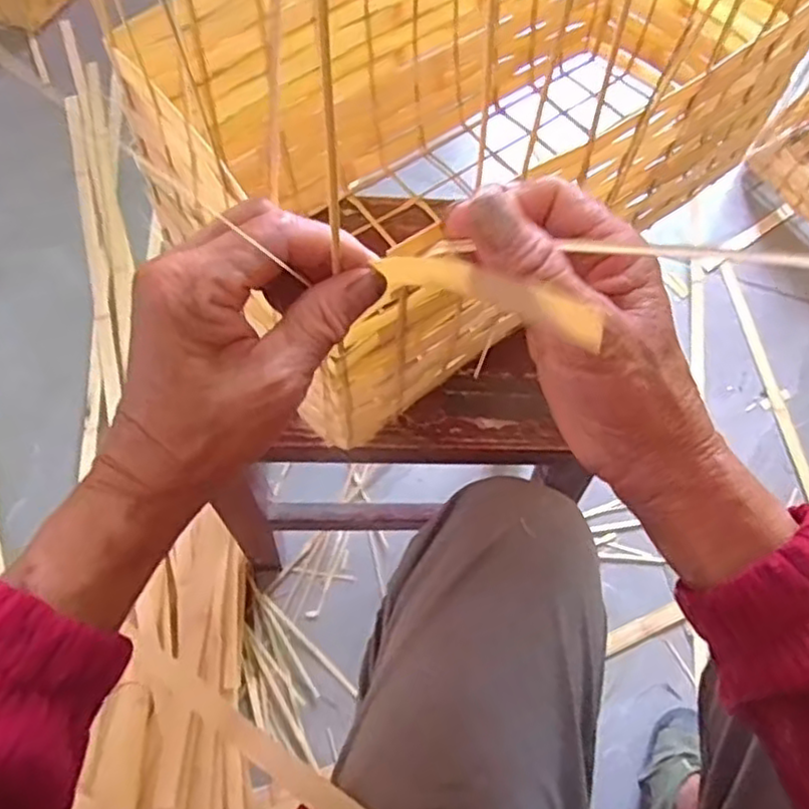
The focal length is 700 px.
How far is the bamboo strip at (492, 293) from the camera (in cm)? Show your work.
Edges: (379, 260), (604, 328)
Real size ≈ 9.0 cm
Apparent size = √((604 - 379)² + (328 - 260)²) = 235 px
Distance from the camera = focal length · real size / apparent size = 700 · 9.0 / 235 = 26.8 cm
